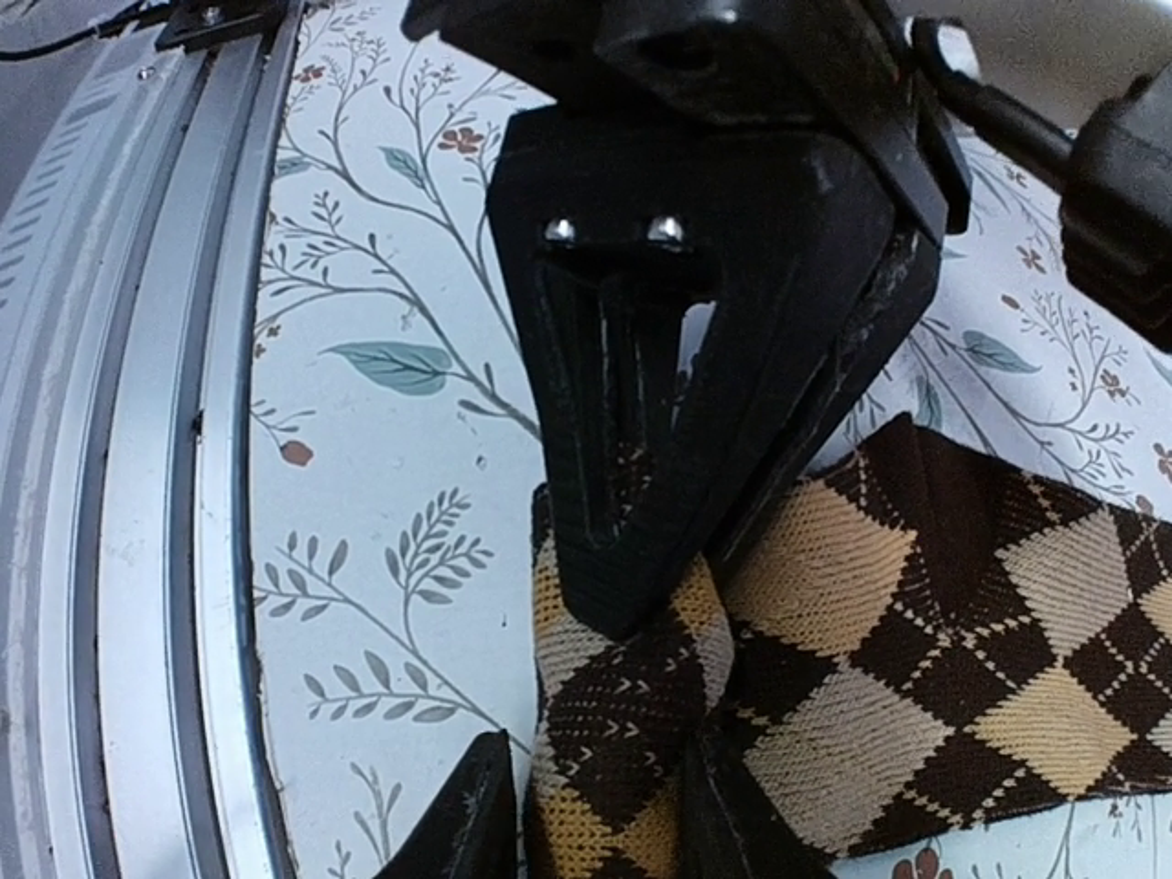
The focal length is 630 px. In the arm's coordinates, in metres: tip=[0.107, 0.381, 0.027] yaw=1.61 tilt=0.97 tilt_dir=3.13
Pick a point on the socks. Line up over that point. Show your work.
Socks: at (632, 733)
Going straight down, the gripper lands at: (597, 754)
Offset right in the picture: about 0.004 m
Offset up in the picture: about 0.003 m
Picture right, in the arm's axes = (cos(yaw), sin(yaw)) = (cos(1.61), sin(1.61)) = (-0.039, 0.999)
Picture up, in the arm's axes = (-sin(yaw), cos(yaw)) = (-0.999, -0.039)
Move = offset right * picture right + offset up * picture up = 0.004 * (-0.039, 0.999) + 0.003 * (-0.999, -0.039) = (-0.003, 0.004) m
Goal = tip + move = (0.107, 0.381) + (-0.003, 0.004) = (0.104, 0.385) m
Length of the move = sqrt((-0.003)^2 + 0.004^2) = 0.005 m
Lined up before the move (within 0.02 m)? 0.005 < 0.02, so yes
